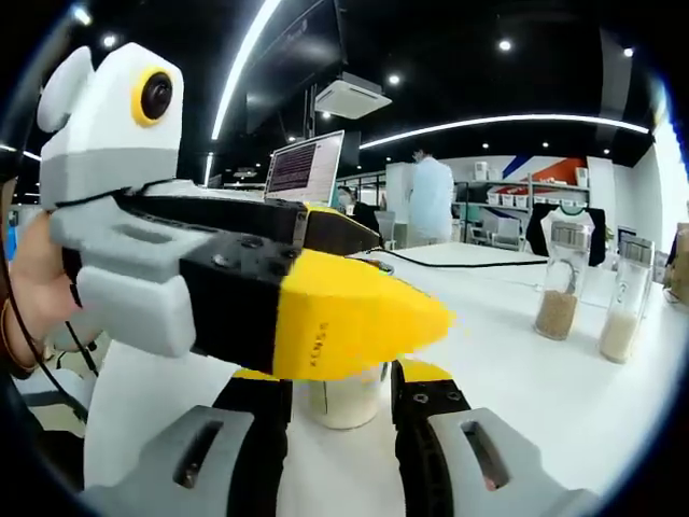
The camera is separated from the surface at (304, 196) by 0.66 m.
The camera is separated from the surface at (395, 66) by 2.15 m.
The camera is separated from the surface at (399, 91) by 2.78 m.
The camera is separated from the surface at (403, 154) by 5.07 m.
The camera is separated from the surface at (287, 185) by 0.72 m.
